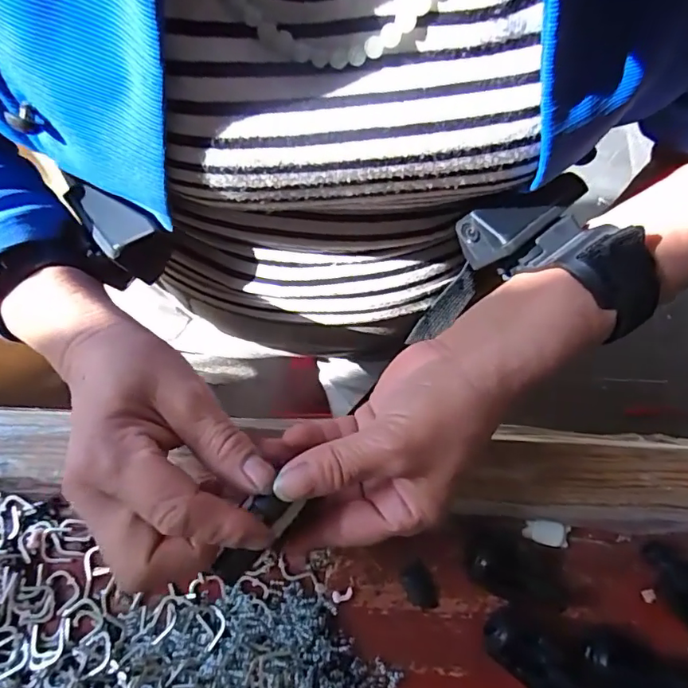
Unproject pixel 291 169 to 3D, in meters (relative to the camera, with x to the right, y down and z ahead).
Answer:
(-0.021, -0.071, 0.210)

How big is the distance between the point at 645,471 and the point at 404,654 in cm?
16.2

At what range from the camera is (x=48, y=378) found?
62.3 cm

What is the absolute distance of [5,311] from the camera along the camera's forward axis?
244 mm

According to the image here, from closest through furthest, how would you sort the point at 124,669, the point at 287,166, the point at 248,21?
the point at 248,21 → the point at 287,166 → the point at 124,669

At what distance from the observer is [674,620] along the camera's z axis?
0.275 metres

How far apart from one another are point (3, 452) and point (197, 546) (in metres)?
0.150

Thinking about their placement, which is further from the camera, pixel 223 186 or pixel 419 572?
pixel 419 572

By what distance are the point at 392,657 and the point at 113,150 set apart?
0.276 m

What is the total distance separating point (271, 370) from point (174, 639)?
26.4 centimetres

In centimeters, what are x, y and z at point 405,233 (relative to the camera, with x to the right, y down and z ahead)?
(3.6, -6.5, 30.6)

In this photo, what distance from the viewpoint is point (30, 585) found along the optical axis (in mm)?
269

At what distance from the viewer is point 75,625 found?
26.7 cm

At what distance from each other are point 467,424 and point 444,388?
0.017 meters

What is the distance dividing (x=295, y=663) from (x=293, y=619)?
0.020m

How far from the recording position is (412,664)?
0.271 metres

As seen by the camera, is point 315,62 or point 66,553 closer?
point 315,62

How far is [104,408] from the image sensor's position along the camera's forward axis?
197mm

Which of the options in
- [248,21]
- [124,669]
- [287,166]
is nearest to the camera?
[248,21]

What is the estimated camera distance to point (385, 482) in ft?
0.743

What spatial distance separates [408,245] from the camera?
1.029ft

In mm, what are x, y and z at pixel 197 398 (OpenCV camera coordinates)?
(-61, 23, 215)

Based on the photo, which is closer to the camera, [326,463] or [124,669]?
[326,463]
